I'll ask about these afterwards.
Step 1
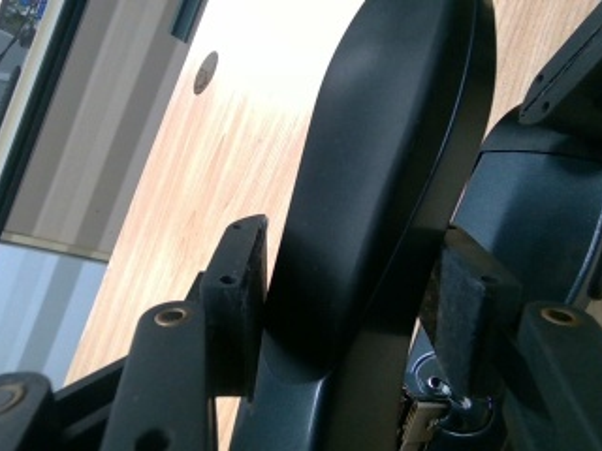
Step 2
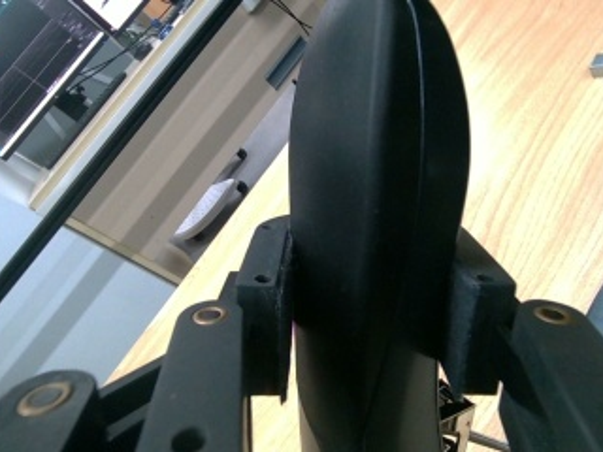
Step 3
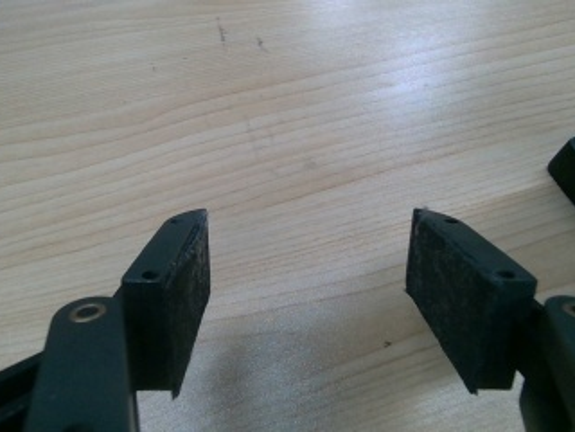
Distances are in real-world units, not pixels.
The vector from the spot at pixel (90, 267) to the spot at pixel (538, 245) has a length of 168 millimetres.
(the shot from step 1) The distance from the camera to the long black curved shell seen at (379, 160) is 71 millimetres.
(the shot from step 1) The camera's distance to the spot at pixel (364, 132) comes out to 74 millimetres.
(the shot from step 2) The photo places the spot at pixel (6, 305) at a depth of 1266 millimetres.
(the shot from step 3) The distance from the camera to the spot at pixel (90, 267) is 145 millimetres.
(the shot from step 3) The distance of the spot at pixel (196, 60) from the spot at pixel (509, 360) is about 211 millimetres.
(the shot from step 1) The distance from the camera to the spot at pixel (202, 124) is 403 millimetres.
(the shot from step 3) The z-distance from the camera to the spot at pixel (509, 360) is 75 millimetres.
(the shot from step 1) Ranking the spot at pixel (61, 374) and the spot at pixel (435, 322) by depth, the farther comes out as the spot at pixel (61, 374).
